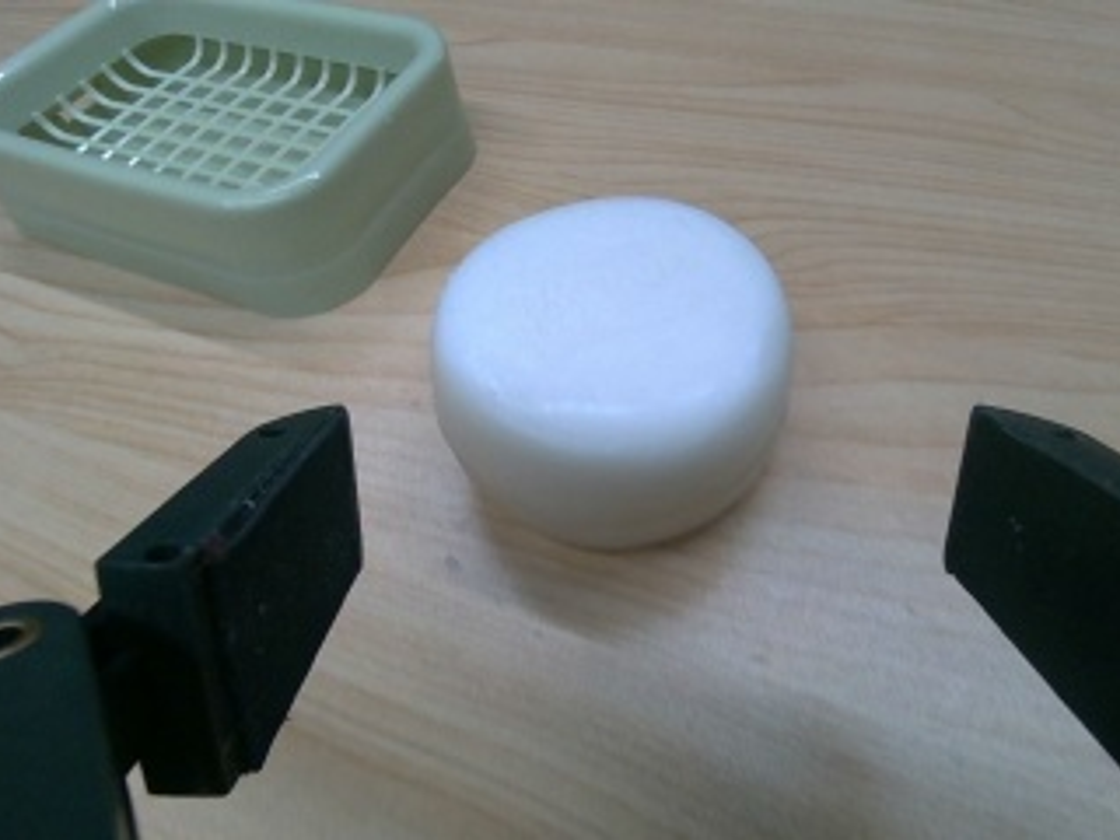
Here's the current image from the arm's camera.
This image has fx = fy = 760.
Input: The soap dish at (218, 148) is fixed in place. Closer to the camera or farther from it: which way does the soap bar have to go to reach it?
Output: Farther.
Input: In the image, is the soap dish at (218, 148) up or down from the soap bar?
Output: Up.
Input: The gripper's maximum opening is 10 cm. Is the soap bar narrow enough to go between the fingers?
Output: Yes.
Input: Pretend the robot grabs the soap bar and brings it to the soap dish at (218, 148). Does the gripper carry it left or right in the frame?
Output: Left.
